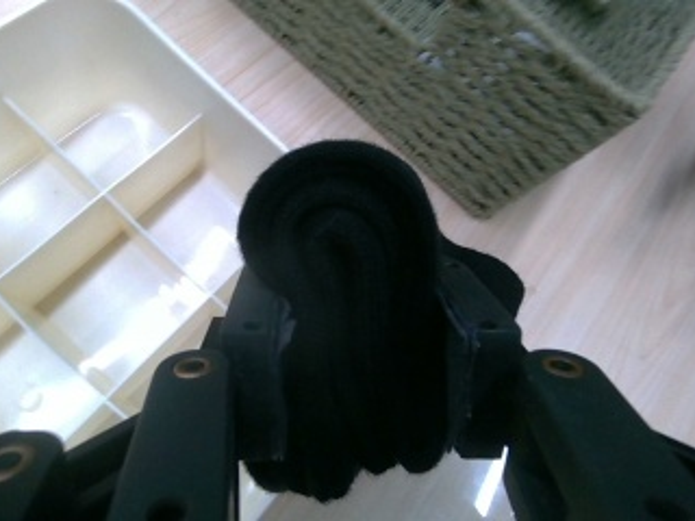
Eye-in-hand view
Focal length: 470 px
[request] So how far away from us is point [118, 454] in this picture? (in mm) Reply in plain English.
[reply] From the lens, point [118, 454] is about 63 mm away.
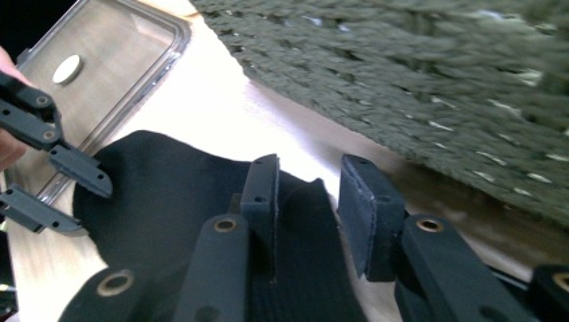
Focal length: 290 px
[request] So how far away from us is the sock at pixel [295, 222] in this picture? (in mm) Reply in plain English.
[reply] From the lens, the sock at pixel [295, 222] is about 120 mm away.
